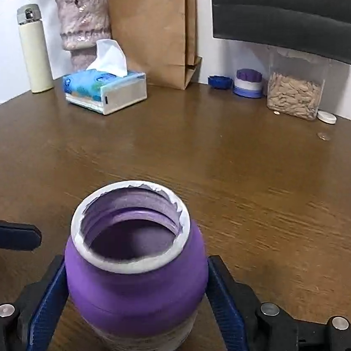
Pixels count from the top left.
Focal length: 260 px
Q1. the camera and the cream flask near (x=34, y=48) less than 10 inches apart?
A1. no

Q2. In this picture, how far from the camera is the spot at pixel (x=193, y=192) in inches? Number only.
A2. 10.2

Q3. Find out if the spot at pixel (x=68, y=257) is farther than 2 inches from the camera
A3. yes

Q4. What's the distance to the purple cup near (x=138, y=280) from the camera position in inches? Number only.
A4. 3.0

